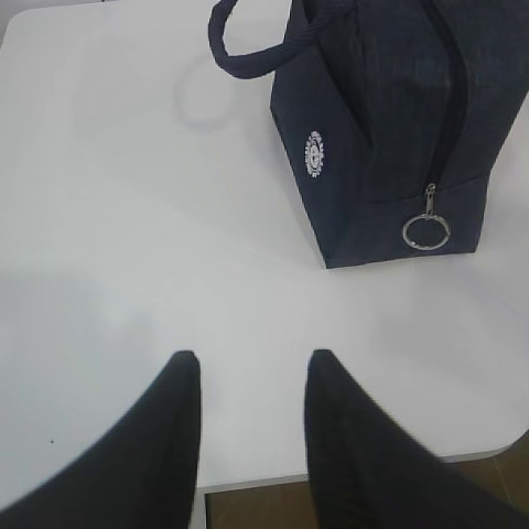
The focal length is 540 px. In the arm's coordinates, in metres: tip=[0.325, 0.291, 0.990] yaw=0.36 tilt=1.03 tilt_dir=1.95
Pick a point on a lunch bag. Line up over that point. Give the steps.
Lunch bag: pixel (407, 110)
Spot straight below the gripper: below the picture
Error right in the picture ≈ 0.088 m
Error up in the picture ≈ 0.211 m
Picture right, in the arm's axes = (cos(yaw), sin(yaw)) = (cos(0.36), sin(0.36)) = (0.936, 0.352)
Picture up, in the arm's axes = (-sin(yaw), cos(yaw)) = (-0.352, 0.936)
Move = error right × picture right + error up × picture up = 0.088 × (0.936, 0.352) + 0.211 × (-0.352, 0.936) = (0.008, 0.228) m
Goal = tip + move = (0.325, 0.291) + (0.008, 0.228) = (0.333, 0.519) m
Distance to move = √(0.008² + 0.228²) = 0.228 m
Already lined up (within 0.02 m)? 0.228 ≥ 0.02, so no
